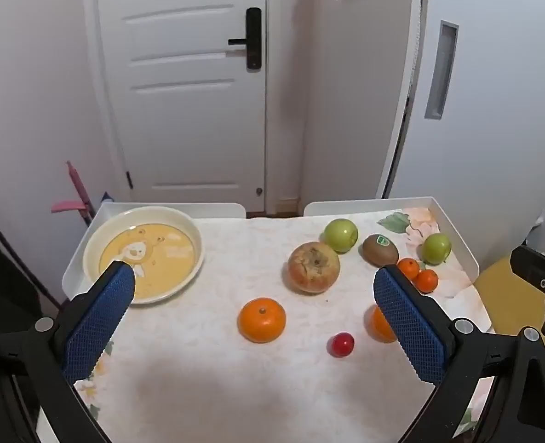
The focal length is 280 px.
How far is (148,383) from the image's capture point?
0.272 m

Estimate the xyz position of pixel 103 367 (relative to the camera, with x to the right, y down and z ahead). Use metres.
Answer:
(-0.205, 0.192, 0.275)

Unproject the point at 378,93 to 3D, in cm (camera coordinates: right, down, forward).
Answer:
(23.1, -26.6, 53.1)

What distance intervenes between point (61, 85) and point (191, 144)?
684 mm

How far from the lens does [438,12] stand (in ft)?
1.071

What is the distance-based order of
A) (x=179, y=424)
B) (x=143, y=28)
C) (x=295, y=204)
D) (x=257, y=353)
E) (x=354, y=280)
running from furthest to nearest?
(x=295, y=204) > (x=143, y=28) > (x=354, y=280) > (x=257, y=353) > (x=179, y=424)

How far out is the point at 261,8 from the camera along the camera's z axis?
88.0 cm

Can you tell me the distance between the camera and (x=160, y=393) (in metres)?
0.266

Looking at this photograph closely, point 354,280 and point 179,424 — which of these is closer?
point 179,424

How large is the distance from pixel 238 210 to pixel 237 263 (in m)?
0.103

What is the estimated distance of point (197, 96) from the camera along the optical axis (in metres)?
1.131

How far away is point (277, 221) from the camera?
0.499m

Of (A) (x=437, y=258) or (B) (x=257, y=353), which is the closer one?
(B) (x=257, y=353)

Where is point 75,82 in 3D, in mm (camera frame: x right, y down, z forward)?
(-803, -542, 841)

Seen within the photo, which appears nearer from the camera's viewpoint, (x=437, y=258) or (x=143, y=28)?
(x=437, y=258)

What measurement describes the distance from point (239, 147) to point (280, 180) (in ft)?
0.902

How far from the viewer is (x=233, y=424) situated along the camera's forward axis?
0.812ft

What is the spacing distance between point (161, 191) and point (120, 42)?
82.2 cm

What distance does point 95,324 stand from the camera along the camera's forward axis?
0.238 feet

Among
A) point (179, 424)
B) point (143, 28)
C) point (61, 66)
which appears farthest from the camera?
point (143, 28)

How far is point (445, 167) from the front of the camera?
553 mm

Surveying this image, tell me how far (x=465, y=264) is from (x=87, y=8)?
1.516m

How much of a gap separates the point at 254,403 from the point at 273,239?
262mm
